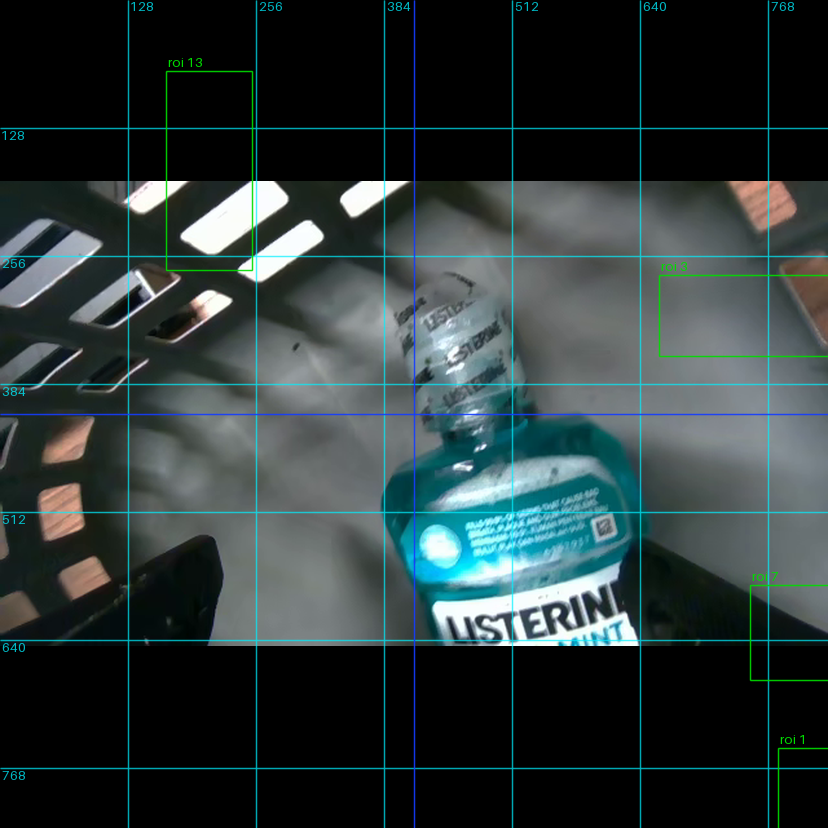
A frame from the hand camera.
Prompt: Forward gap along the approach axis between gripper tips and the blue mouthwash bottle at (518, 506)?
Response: about 0.014 m

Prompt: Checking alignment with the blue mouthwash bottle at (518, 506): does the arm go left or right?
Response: right

